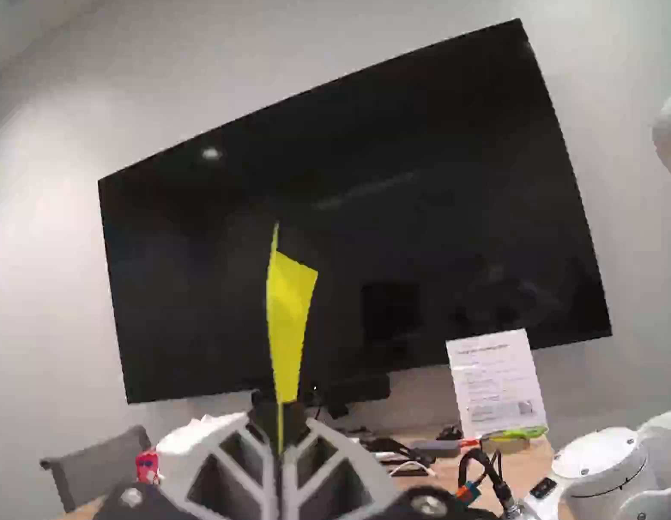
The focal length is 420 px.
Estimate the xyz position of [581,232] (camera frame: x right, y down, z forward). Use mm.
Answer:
(668, -79, 1148)

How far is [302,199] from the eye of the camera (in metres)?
1.391

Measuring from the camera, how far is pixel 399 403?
1358 millimetres

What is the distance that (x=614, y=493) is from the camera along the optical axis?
285 mm

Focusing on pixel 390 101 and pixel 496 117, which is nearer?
pixel 496 117

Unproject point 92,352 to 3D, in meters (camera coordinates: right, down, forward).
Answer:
(-1.112, 0.413, 1.739)

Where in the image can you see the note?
(288, 320)

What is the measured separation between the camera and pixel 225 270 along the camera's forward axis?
1442 millimetres

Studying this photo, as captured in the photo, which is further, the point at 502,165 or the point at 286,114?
the point at 286,114

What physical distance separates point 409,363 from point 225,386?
0.639 meters

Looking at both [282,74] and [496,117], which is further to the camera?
[282,74]

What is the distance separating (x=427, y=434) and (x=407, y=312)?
14.78 inches

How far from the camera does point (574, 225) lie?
115.5 cm

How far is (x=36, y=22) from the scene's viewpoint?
1.993 metres

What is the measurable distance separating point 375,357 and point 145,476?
0.734 m

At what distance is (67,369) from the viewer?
1.773 meters

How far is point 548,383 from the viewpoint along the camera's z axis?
1.251 m

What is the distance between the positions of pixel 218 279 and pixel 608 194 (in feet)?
4.181
